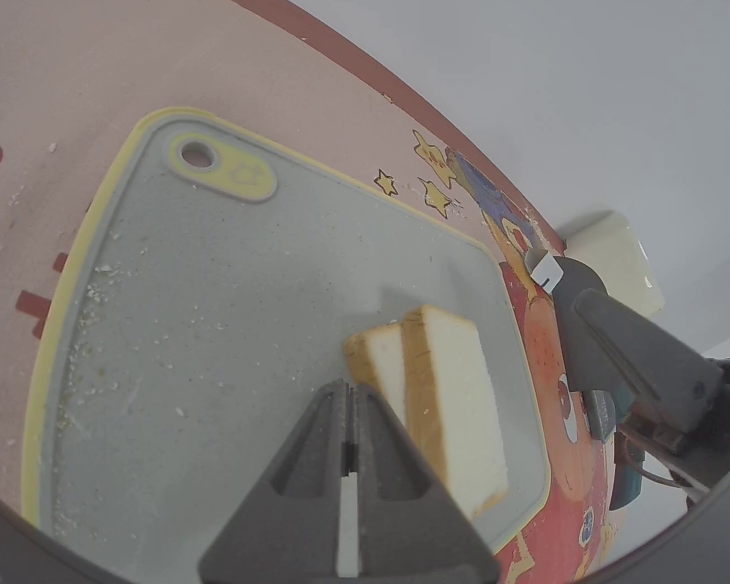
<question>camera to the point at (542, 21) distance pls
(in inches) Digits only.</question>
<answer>11</answer>
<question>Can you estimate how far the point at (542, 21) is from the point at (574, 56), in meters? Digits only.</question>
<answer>0.09</answer>
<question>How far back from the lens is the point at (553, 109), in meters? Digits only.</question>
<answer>0.40</answer>
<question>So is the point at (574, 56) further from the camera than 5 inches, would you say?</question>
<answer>Yes</answer>
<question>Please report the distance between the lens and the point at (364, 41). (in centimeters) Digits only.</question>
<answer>30</answer>
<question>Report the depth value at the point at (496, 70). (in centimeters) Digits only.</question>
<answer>35</answer>
